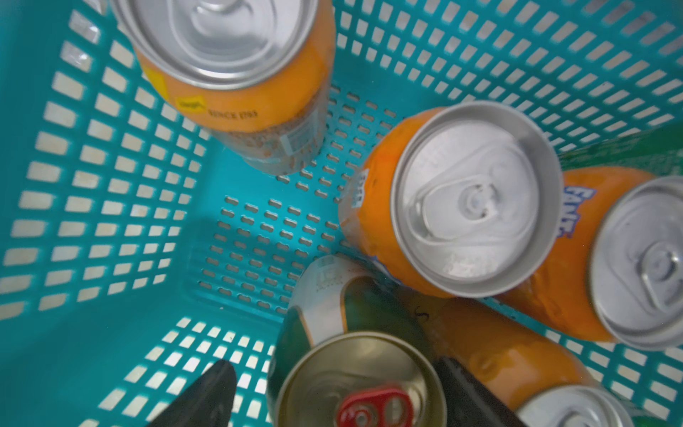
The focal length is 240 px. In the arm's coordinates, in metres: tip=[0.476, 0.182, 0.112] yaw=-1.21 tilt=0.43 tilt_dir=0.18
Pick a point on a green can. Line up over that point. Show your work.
Green can: at (352, 346)
Going straight down, the gripper lands at: (338, 364)
Error right in the image ≈ 0.002 m
Error up in the image ≈ 0.015 m
Image right, in the arm's axes = (cos(yaw), sin(yaw)) = (cos(-1.21), sin(-1.21)) = (0.353, -0.936)
Image up, in the arm's axes = (-sin(yaw), cos(yaw)) = (0.936, 0.353)
Move = error right × image right + error up × image up = 0.002 × (0.353, -0.936) + 0.015 × (0.936, 0.353) = (0.015, 0.003) m
New position = tip + move = (0.476, 0.182) + (0.015, 0.003) = (0.491, 0.185) m
Length of the move = √(0.015² + 0.003²) = 0.015 m
Lined up before moving (within 0.02 m)? 0.015 < 0.02, so yes
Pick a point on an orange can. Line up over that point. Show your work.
Orange can: at (603, 291)
Going straight down, the gripper lands at: (338, 364)
Error right in the image ≈ 0.087 m
Error up in the image ≈ 0.032 m
Image right, in the arm's axes = (cos(yaw), sin(yaw)) = (cos(-1.21), sin(-1.21)) = (0.353, -0.936)
Image up, in the arm's axes = (-sin(yaw), cos(yaw)) = (0.936, 0.353)
Move = error right × image right + error up × image up = 0.087 × (0.353, -0.936) + 0.032 × (0.936, 0.353) = (0.061, -0.070) m
New position = tip + move = (0.476, 0.182) + (0.061, -0.070) = (0.537, 0.112) m
Length of the move = √(0.061² + (-0.070)²) = 0.093 m
Lined up before moving (within 0.02 m)? 0.093 ≥ 0.02, so no
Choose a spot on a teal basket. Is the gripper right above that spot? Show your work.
Teal basket: at (160, 246)
Going straight down, the gripper lands at: (338, 364)
Error right in the image ≈ -0.111 m
Error up in the image ≈ 0.034 m
Image right, in the arm's axes = (cos(yaw), sin(yaw)) = (cos(-1.21), sin(-1.21)) = (0.353, -0.936)
Image up, in the arm's axes = (-sin(yaw), cos(yaw)) = (0.936, 0.353)
Move = error right × image right + error up × image up = -0.111 × (0.353, -0.936) + 0.034 × (0.936, 0.353) = (-0.007, 0.116) m
New position = tip + move = (0.476, 0.182) + (-0.007, 0.116) = (0.469, 0.298) m
Length of the move = √((-0.007)² + 0.116²) = 0.116 m
Lined up (within 0.02 m)? 0.116 ≥ 0.02, so no
